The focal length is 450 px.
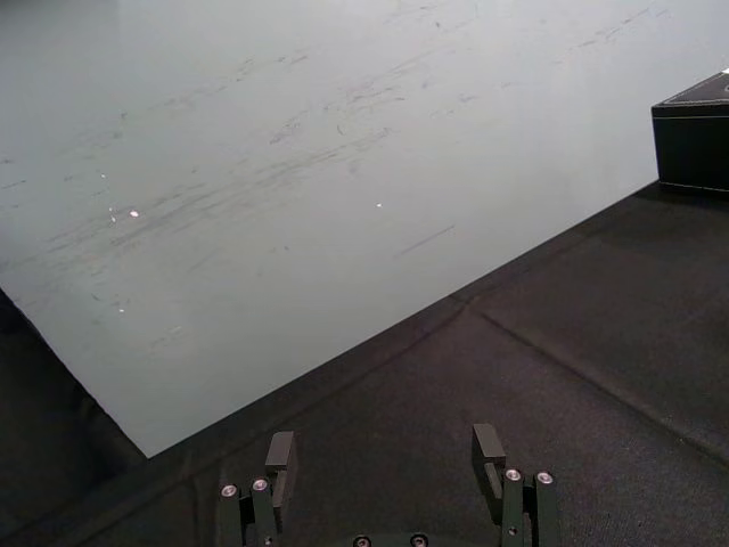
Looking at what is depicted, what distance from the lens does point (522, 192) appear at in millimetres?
740

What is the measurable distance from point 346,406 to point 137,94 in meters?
0.477

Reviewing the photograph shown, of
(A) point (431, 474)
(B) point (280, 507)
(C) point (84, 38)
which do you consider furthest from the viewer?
(C) point (84, 38)

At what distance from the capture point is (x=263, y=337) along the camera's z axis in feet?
2.245

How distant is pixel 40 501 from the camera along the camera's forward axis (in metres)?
0.577

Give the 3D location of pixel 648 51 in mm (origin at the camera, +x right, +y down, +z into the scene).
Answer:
(458, -363, 731)

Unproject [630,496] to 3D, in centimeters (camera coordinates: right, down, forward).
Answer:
(15.2, 13.0, 26.0)

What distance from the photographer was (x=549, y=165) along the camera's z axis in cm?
74.1

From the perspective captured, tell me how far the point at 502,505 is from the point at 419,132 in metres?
0.595

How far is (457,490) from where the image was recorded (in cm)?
33.4

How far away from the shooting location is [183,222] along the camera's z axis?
619 mm

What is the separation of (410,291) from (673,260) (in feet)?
1.210

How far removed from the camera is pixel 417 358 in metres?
0.511

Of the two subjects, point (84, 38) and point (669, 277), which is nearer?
point (669, 277)

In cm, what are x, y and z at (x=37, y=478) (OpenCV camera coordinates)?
(-42.6, 26.3, 57.6)

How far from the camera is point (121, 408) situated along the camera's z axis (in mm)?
667

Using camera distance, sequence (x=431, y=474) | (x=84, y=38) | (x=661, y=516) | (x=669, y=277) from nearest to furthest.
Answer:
(x=661, y=516), (x=431, y=474), (x=669, y=277), (x=84, y=38)

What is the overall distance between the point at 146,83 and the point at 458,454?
57.5 centimetres

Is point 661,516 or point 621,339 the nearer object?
point 661,516

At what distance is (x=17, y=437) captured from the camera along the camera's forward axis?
56.3cm

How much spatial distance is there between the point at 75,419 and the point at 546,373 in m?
0.605

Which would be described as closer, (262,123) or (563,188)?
(262,123)

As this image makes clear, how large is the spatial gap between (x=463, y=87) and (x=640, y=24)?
324 mm
